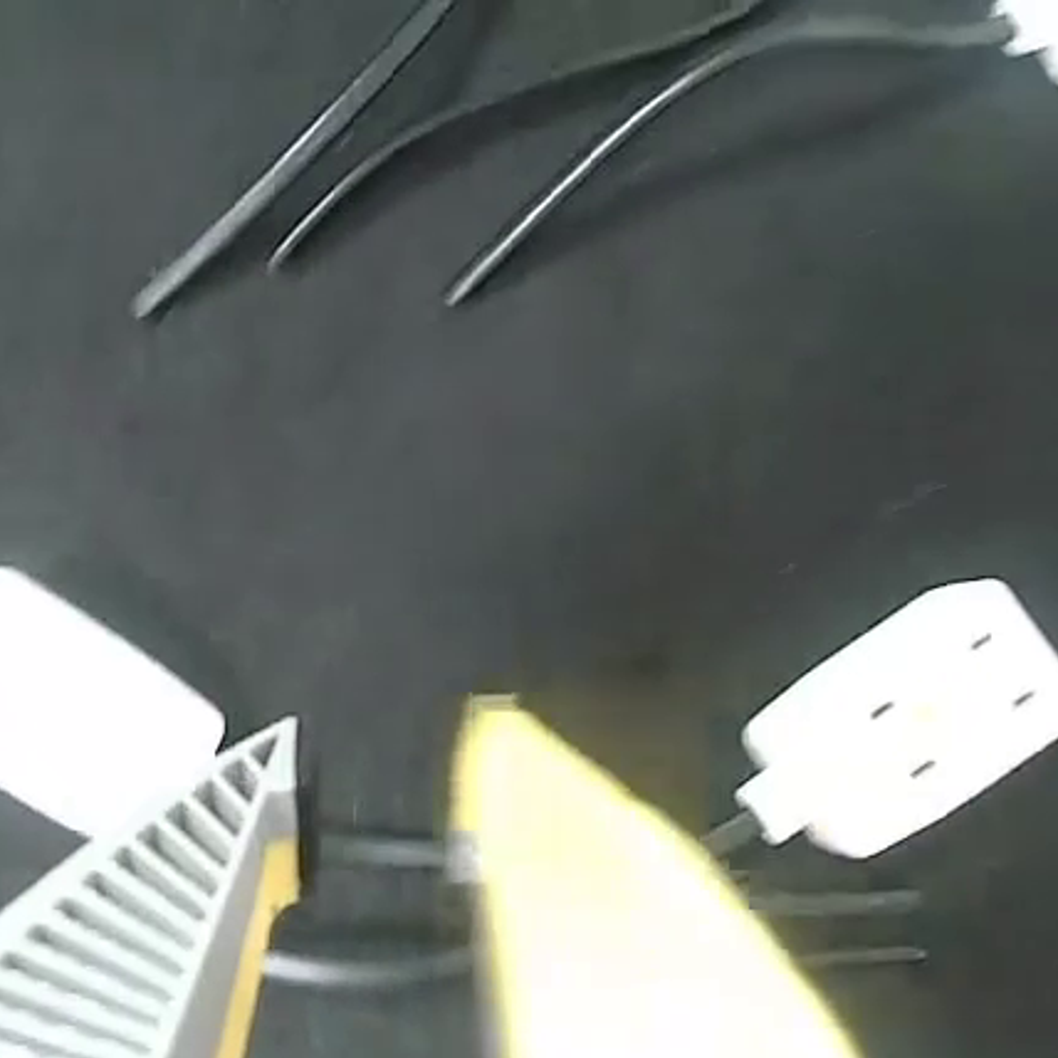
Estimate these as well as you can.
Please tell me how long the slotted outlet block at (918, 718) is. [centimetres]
5.6 centimetres
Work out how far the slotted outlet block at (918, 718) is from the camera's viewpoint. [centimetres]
18.8 centimetres
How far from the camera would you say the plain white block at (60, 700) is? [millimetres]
198 millimetres
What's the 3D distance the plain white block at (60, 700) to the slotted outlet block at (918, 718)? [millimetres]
146 millimetres
